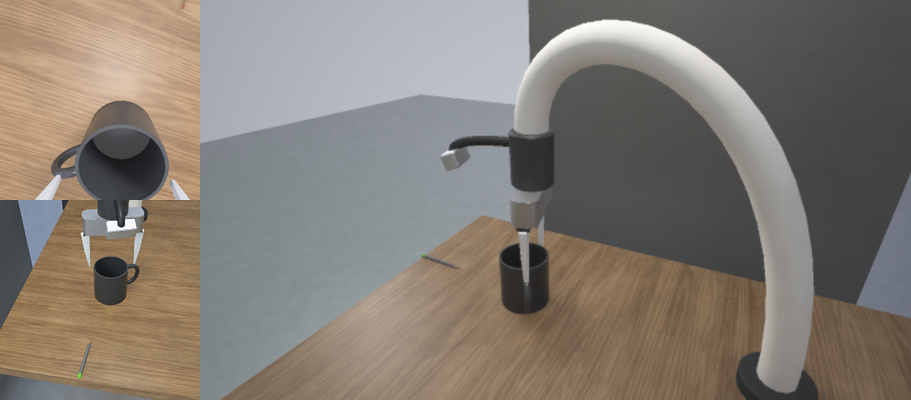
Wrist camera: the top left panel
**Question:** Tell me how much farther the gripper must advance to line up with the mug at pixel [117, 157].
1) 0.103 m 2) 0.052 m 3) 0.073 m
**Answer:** 3) 0.073 m

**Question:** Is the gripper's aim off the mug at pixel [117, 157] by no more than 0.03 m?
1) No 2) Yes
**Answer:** 2) Yes

